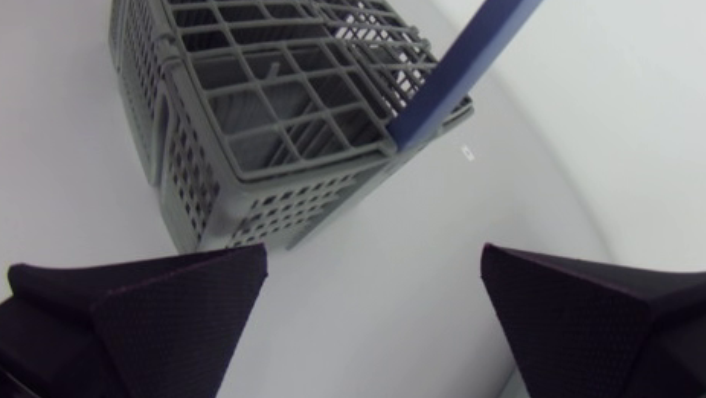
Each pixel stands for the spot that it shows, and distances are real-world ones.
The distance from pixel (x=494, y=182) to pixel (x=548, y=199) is 14.0 centimeters.
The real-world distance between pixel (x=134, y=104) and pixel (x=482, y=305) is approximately 30.6 centimeters.
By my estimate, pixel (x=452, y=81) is 9.6 centimeters from the camera.
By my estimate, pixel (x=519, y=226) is 37.8 centimeters from the camera.
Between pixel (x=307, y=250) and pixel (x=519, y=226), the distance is 27.2 centimeters.
